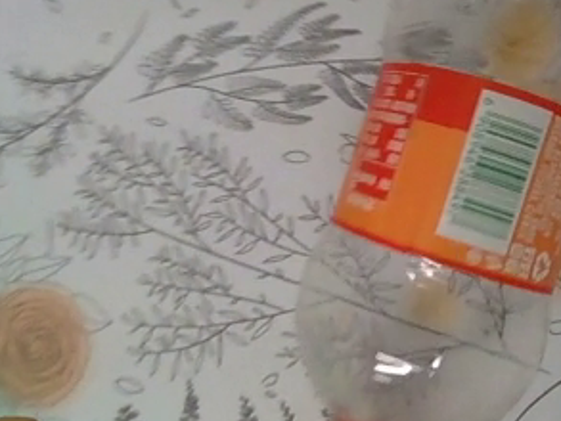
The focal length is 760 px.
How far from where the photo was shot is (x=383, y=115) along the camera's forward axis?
17.3 centimetres

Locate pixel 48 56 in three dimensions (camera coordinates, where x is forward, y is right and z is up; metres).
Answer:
(0.255, -0.076, 0.051)

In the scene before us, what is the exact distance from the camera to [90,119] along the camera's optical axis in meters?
0.25

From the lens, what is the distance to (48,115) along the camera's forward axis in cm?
25.4

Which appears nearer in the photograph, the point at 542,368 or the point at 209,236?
the point at 542,368

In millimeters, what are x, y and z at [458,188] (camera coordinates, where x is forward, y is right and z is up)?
(159, 38, 5)

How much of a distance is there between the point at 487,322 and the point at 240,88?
4.32 inches

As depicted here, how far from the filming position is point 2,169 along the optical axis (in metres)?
0.26

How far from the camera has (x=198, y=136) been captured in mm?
240

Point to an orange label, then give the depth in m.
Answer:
[464,182], 0.159 m

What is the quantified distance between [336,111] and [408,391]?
90 millimetres

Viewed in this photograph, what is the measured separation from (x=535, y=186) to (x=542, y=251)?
0.01 metres

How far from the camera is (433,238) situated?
161 millimetres

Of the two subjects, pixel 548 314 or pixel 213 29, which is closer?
pixel 548 314

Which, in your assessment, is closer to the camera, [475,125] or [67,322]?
[475,125]

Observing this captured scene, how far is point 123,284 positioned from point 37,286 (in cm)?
3.1

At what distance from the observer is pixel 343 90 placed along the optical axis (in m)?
0.23

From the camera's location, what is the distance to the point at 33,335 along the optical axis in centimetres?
25.4
